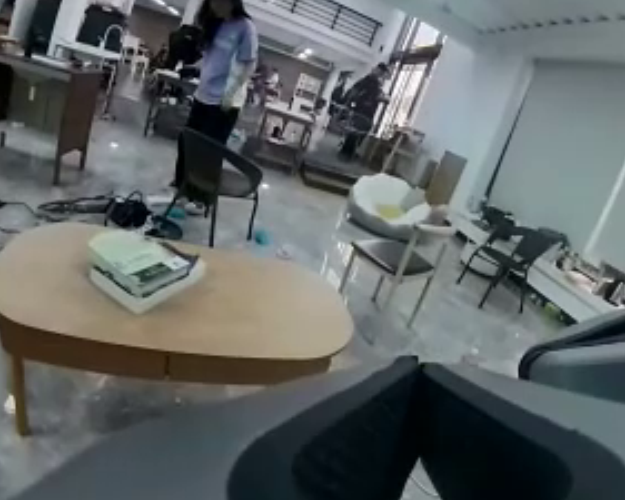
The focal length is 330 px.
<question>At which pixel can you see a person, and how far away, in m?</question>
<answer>(223,58), 2.07 meters</answer>
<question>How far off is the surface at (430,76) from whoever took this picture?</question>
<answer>roughly 4.94 meters</answer>
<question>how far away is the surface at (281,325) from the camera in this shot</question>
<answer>roughly 0.97 meters</answer>
